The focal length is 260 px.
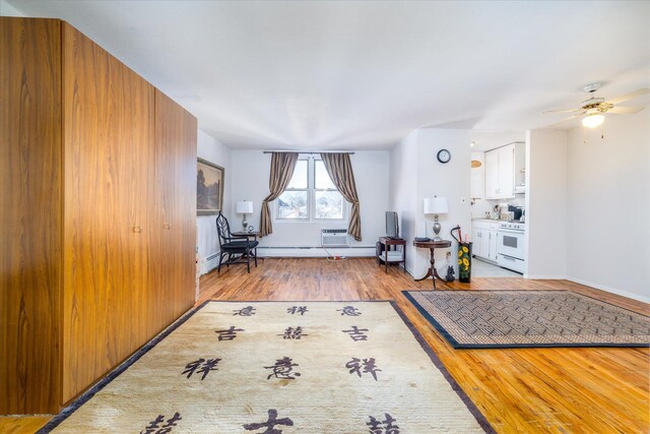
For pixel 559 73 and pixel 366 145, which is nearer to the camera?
pixel 559 73

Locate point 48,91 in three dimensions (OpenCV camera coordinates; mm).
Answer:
(-1524, -688, 1442)

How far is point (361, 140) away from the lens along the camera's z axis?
5227 millimetres

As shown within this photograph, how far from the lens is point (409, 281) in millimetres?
4348

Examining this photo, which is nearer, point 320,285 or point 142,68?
point 142,68

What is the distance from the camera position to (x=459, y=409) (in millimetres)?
1530

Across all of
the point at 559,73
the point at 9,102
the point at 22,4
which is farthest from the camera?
the point at 559,73

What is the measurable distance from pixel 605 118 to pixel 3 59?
250 inches

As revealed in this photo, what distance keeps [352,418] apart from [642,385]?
2017mm

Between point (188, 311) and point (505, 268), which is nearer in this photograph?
point (188, 311)

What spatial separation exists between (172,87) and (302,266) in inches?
145

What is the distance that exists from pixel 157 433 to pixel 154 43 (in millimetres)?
2657

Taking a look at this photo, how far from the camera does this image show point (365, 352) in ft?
7.04

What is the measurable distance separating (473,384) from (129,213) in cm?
276

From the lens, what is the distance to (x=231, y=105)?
11.1ft

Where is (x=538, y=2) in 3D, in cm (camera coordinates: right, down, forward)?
(133, -134, 163)

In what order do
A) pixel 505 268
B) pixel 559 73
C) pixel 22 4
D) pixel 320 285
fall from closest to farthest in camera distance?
pixel 22 4
pixel 559 73
pixel 320 285
pixel 505 268

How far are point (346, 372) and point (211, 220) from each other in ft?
13.9

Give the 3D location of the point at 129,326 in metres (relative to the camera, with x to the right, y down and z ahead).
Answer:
(-1.50, 0.84, 2.01)

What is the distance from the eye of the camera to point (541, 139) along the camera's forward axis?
446 cm

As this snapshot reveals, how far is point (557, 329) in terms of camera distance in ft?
8.43

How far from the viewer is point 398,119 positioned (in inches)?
153

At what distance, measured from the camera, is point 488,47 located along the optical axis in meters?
2.09
